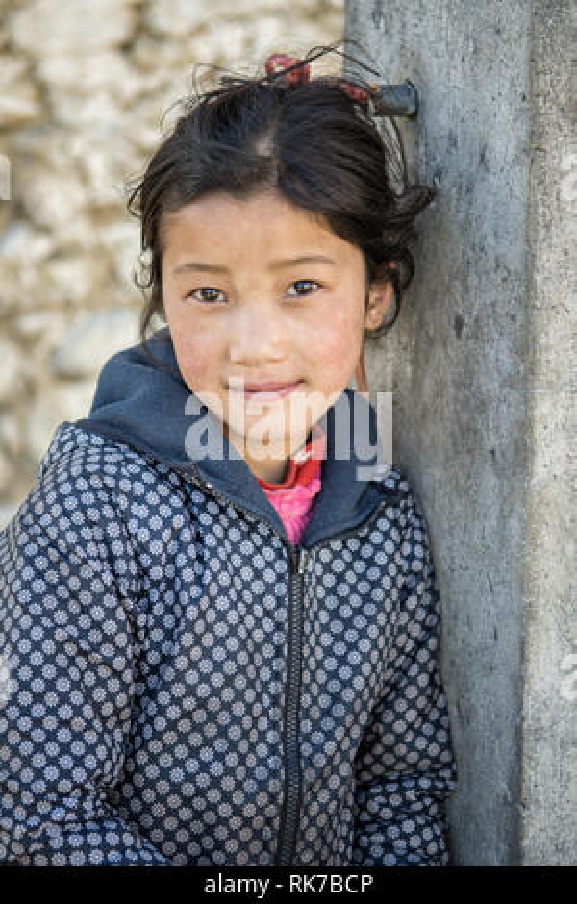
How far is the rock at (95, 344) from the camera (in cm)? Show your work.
Edges: (57, 376), (132, 310)
Real span ≈ 33.6 cm
Span in pixels = √((132 - 57)² + (376 - 310)²) = 100 px
Focal length ≈ 1240 px
Depth = focal length × real span / span in pixels = 1240 × 33.6 / 100 = 416.6 cm
